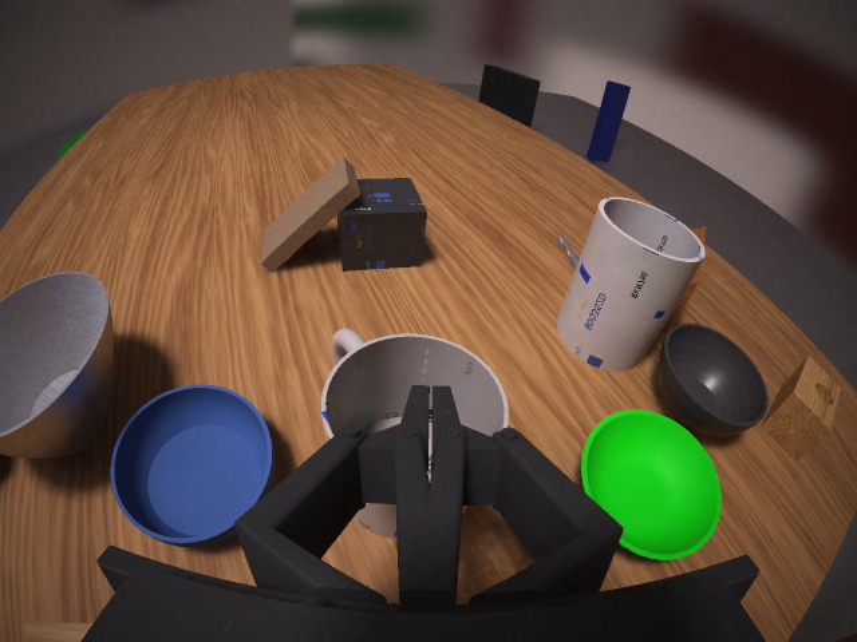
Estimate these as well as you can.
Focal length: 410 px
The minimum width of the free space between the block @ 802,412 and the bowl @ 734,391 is 2.8 centimeters.
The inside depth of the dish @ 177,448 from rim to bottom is 2.3 centimeters.
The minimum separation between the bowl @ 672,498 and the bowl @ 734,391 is 1.3 centimeters.
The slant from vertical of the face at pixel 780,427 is 0°.
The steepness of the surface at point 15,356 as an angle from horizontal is 63°.
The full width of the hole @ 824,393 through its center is 2.3 centimeters.
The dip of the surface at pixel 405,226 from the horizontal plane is 90°.
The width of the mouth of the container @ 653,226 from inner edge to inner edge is 7.1 centimeters.
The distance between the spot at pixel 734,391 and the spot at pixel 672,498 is 11.5 centimeters.
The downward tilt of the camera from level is 43°.
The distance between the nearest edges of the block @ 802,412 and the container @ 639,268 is 12.0 centimeters.
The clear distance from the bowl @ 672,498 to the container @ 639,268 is 5.3 centimeters.
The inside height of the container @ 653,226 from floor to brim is 9.4 centimeters.
